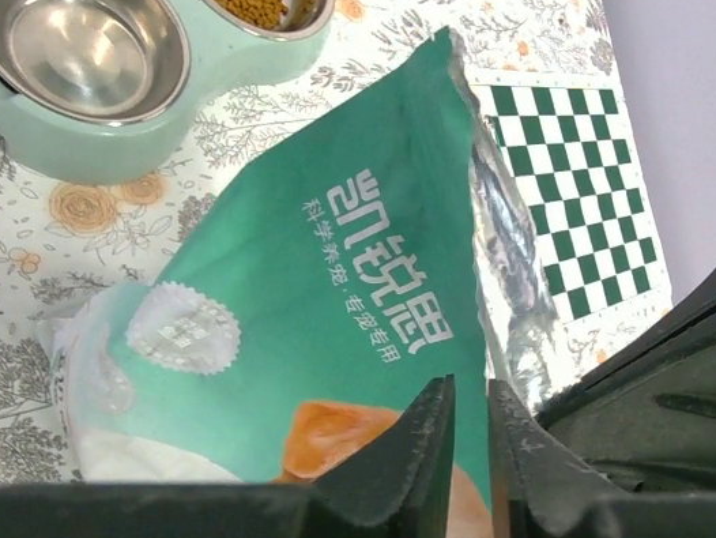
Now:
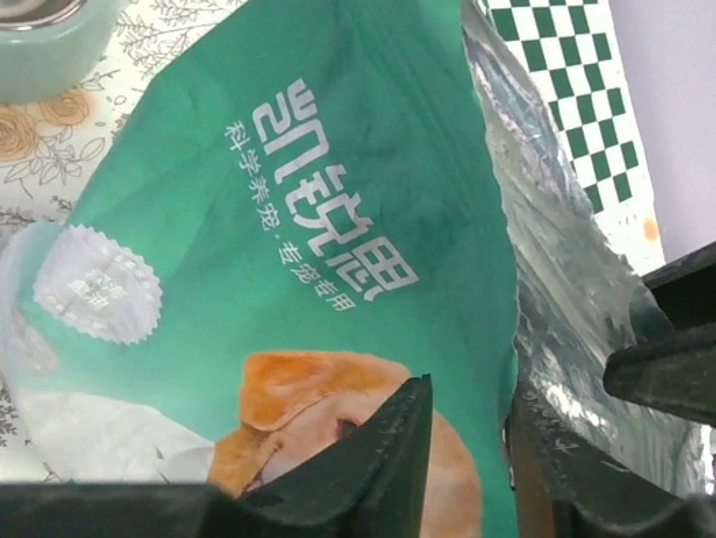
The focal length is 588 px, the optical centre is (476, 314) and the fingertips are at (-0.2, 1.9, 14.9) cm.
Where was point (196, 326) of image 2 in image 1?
[267, 361]
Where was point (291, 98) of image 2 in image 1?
[359, 183]
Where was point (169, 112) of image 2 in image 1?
[254, 191]
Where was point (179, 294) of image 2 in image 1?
[255, 334]
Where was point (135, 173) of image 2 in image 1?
[223, 239]
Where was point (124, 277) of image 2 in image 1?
[207, 321]
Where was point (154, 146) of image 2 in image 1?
[240, 218]
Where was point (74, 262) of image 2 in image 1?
[165, 312]
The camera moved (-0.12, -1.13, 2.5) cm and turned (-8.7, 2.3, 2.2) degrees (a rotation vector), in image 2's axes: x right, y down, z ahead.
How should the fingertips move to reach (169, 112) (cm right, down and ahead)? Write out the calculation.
Same point in image 1: (254, 191)
Lens distortion: small
With the camera's turn undone = (254, 191) rotated by (8.7, -2.3, -2.2) degrees = (209, 101)
Disparity in x = 209 - 169 = 40 px
Pixels from centre = 209 - 476 = -267 px
Depth = (focal length * move right - pixels from centre * move ahead) / disparity = (588 * (-0.12) - (-267) * 2.5) / 40 = (-70.56 - (-667.5)) / 40 = 596.94 / 40 = 14.9 cm
Right of the camera = (x - centre x) * depth / focal length = (169 - 476) * 14.9 / 588 = -7.8 cm
Down from the camera = (y - centre y) * depth / focal length = (112 - 314) * 14.9 / 588 = -5.1 cm
From the fingertips = (right, down, depth) - fingertips = (-7.8, -5.1, 14.9) - (-0.2, 1.9, 14.9) = (-7.6, -7.0, 0.0) cm
Would the fingertips close on that exact spot? no
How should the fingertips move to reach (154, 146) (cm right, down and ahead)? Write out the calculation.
Same point in image 1: (240, 218)
Lens distortion: small
With the camera's turn undone = (240, 218) rotated by (8.7, -2.3, -2.2) degrees = (197, 131)
Disparity in x = 197 - 154 = 43 px
Pixels from centre = 197 - 476 = -279 px
Depth = (focal length * move right - pixels from centre * move ahead) / disparity = (588 * (-0.12) - (-279) * 2.5) / 43 = (-70.56 - (-697.5)) / 43 = 626.94 / 43 = 14.6 cm
Right of the camera = (x - centre x) * depth / focal length = (154 - 476) * 14.6 / 588 = -8.0 cm
Down from the camera = (y - centre y) * depth / focal length = (146 - 314) * 14.6 / 588 = -4.2 cm
From the fingertips = (right, down, depth) - fingertips = (-8.0, -4.2, 14.6) - (-0.2, 1.9, 14.9) = (-7.8, -6.1, -0.3) cm
Would the fingertips close on that exact spot? no
